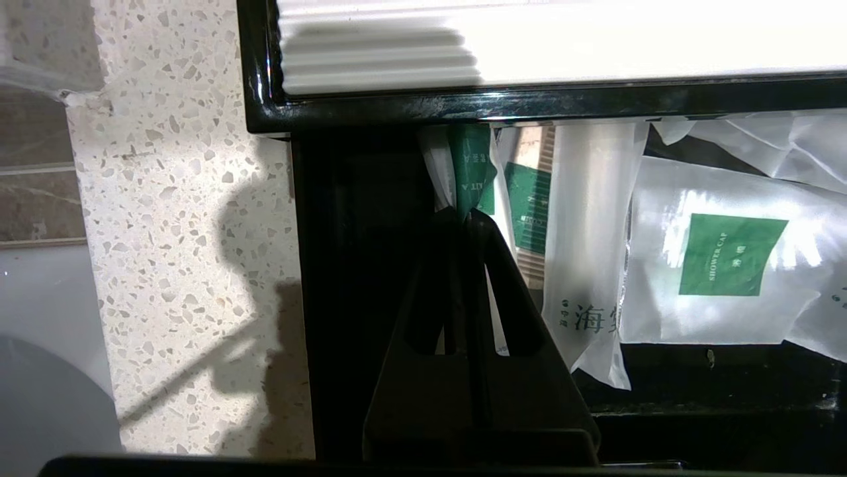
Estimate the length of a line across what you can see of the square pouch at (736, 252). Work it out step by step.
Real size ≈ 6.3 cm
Opposite edges: (728, 343), (744, 173)
Size in the image = sqrt((744 - 728)^2 + (343 - 173)^2) = 171 px
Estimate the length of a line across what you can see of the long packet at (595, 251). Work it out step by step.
Real size ≈ 2.9 cm
Opposite edges: (545, 248), (627, 254)
Size in the image = sqrt((627 - 545)^2 + (254 - 248)^2) = 82 px
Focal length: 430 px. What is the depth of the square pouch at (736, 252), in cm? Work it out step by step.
Depth = focal length * real size / size in the image = 430 * 6.3 / 171 = 15.8 cm
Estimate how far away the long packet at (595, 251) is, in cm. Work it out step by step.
Depth = focal length * real size / size in the image = 430 * 2.9 / 82 = 15.2 cm
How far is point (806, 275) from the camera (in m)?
0.15
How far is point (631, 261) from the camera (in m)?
0.16
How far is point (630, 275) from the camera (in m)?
0.16
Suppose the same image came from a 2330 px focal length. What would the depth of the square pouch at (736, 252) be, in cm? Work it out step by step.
Depth = focal length * real size / size in the image = 2330 * 6.3 / 171 = 85.8 cm
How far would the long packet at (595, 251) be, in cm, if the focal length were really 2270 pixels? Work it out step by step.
Depth = focal length * real size / size in the image = 2270 * 2.9 / 82 = 80.3 cm
